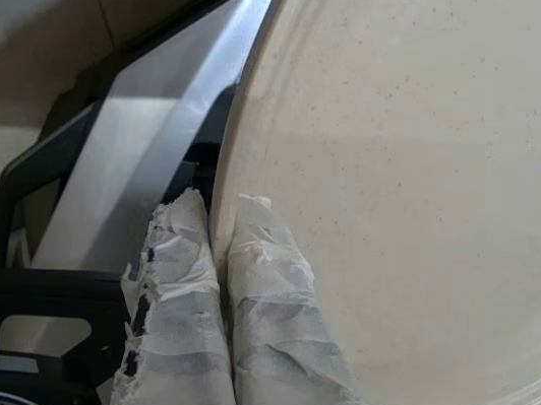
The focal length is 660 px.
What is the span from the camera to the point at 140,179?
0.576m

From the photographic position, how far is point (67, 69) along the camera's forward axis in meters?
0.752

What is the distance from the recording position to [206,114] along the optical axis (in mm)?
589

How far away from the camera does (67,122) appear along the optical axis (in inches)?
22.17

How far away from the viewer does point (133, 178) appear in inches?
22.62

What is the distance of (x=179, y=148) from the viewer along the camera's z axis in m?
0.581

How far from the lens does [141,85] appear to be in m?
0.561

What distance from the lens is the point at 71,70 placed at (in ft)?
2.476
